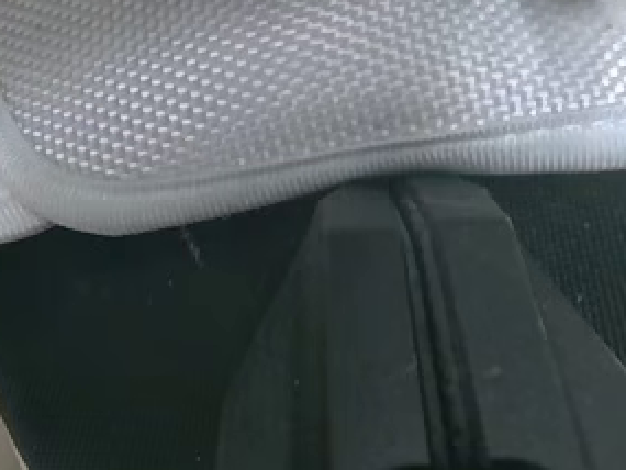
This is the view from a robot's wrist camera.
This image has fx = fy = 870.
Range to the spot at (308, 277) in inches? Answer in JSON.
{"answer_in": 2.7}
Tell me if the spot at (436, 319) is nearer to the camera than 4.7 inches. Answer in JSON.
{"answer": true}
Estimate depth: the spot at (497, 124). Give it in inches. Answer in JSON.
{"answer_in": 3.4}
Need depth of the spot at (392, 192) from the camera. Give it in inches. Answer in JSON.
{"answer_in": 3.0}
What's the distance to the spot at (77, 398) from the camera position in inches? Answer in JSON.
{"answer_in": 4.0}
